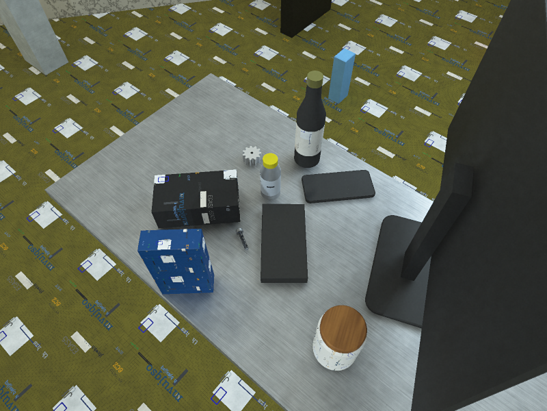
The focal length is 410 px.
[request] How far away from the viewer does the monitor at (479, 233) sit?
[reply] 0.48 m
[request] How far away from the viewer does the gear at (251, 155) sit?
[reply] 0.93 m
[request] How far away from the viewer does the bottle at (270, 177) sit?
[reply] 0.82 m
